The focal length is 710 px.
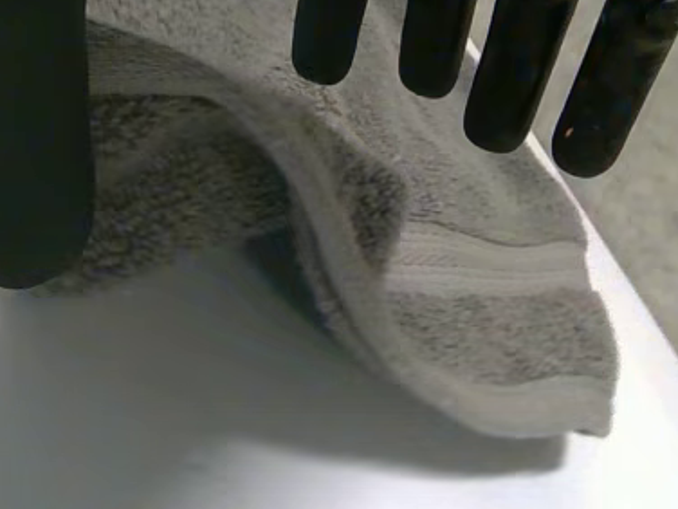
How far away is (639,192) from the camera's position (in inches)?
24.81

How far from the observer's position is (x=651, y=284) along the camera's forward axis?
620 mm

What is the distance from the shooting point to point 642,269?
624mm

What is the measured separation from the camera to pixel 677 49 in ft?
2.028

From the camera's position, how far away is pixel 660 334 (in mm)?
605
